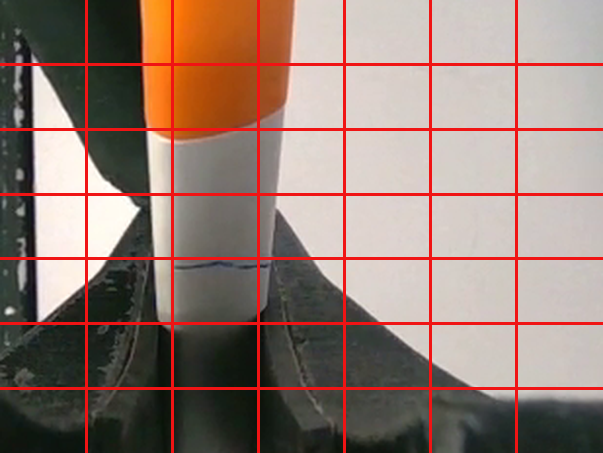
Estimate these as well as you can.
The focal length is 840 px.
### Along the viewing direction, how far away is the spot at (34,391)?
around 0.075 m

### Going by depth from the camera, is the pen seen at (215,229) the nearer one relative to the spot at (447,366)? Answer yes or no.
yes

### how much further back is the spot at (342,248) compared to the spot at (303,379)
around 0.277 m

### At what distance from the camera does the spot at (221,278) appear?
around 0.091 m

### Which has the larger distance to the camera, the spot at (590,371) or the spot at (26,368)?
the spot at (590,371)

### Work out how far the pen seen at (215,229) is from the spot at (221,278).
around 0.008 m

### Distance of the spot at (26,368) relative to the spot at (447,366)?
around 0.276 m

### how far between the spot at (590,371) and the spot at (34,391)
around 0.292 m

